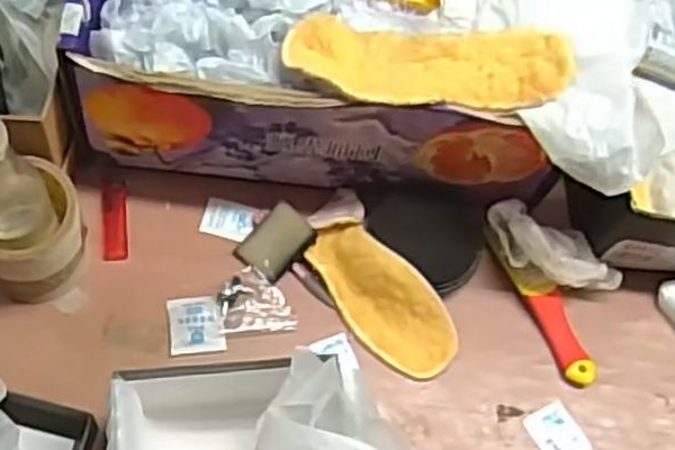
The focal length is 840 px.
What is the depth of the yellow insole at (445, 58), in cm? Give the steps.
Edges: (280, 54), (574, 76)
True span ≈ 21.6 cm
Span in pixels = √((574 − 280)² + (76 − 54)²) = 295 px
Distance = focal length × true span ÷ span in pixels = 840 × 21.6 ÷ 295 = 61.5 cm
